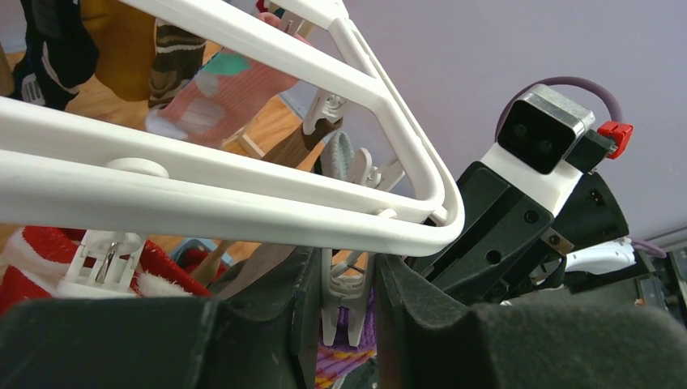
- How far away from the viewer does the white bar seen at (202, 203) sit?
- around 81 mm
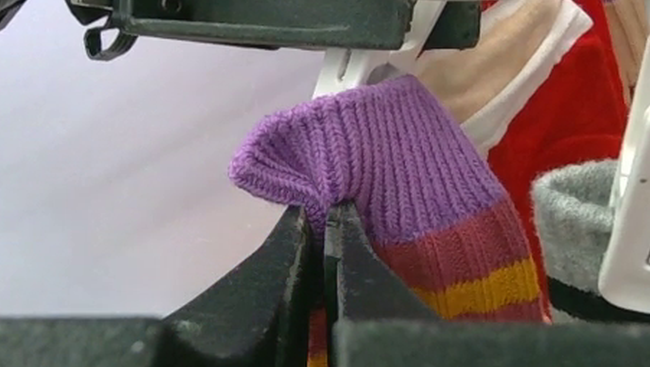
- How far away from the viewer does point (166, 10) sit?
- around 166 mm
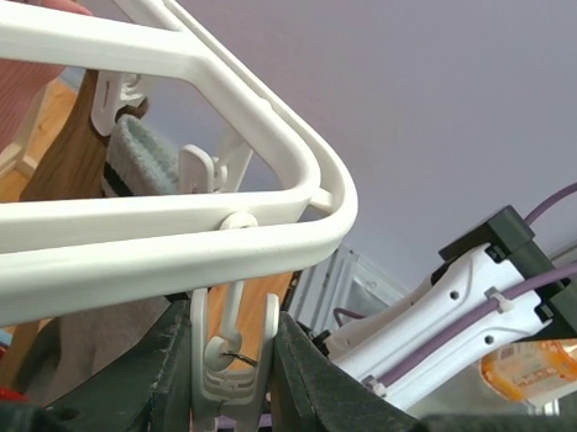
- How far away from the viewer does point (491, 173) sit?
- around 787 mm
